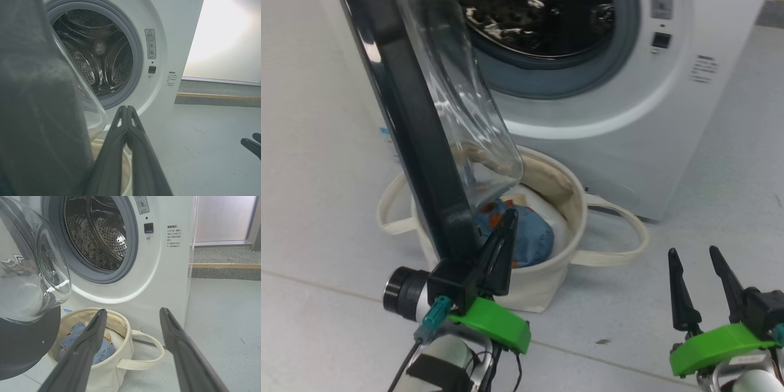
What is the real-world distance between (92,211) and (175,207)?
57.9cm

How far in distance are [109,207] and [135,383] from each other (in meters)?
0.77

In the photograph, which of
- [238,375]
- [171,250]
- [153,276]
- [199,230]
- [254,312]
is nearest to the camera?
[171,250]

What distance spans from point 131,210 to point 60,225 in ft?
0.96

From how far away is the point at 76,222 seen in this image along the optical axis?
0.59m

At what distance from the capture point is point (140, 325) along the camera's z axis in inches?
20.31

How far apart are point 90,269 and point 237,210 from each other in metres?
1.12

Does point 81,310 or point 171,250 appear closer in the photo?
point 171,250

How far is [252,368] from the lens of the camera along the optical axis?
1.457ft

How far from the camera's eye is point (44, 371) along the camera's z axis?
1.869 feet

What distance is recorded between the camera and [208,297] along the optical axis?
781 mm

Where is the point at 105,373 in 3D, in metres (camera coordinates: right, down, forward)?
(-0.064, 0.210, 0.351)

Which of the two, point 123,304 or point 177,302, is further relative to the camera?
point 123,304

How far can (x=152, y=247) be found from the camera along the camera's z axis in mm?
337

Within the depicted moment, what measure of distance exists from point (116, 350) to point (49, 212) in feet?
1.66

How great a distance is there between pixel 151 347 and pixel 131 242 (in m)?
0.43

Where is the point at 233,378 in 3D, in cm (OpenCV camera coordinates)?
(34.8, 28.6, 43.1)

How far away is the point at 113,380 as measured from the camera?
0.38 meters

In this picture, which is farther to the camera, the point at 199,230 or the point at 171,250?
the point at 199,230

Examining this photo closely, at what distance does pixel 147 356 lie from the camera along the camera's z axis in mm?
544

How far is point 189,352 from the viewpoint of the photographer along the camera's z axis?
0.06m

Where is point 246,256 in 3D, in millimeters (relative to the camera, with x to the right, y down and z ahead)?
(792, -255, 869)

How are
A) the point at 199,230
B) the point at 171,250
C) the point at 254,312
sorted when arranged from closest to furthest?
1. the point at 171,250
2. the point at 254,312
3. the point at 199,230
